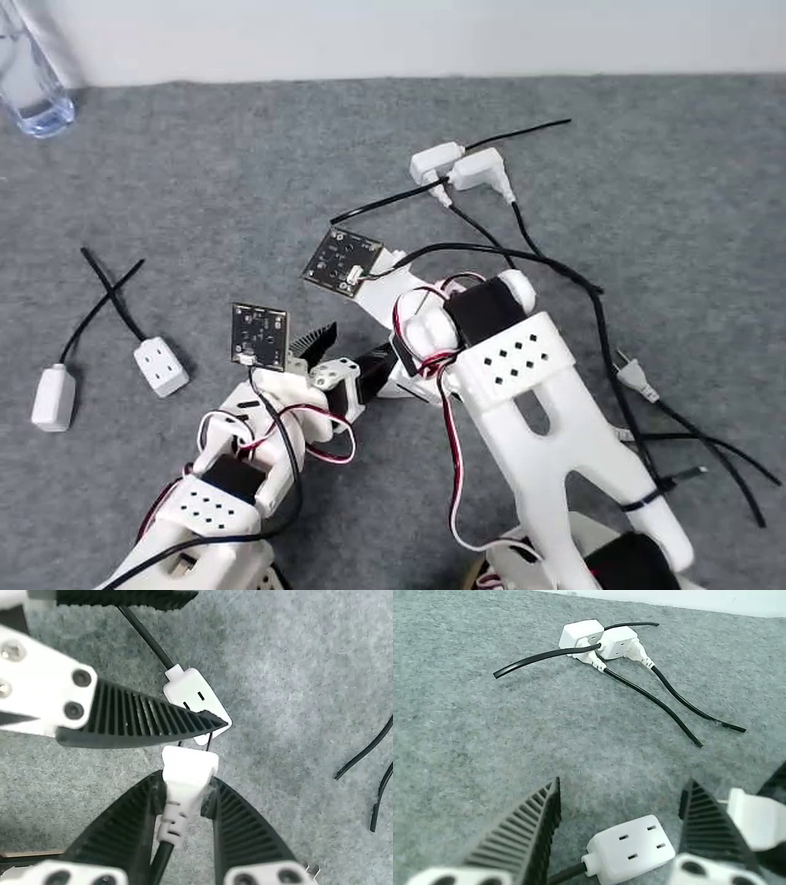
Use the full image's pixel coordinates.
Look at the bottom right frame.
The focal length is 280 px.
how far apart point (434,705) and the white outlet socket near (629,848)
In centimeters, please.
18.2
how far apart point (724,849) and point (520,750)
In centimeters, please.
16.2
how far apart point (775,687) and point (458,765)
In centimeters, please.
42.8
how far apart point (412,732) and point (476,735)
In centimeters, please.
4.3
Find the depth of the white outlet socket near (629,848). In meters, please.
0.169
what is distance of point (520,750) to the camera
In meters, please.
0.215
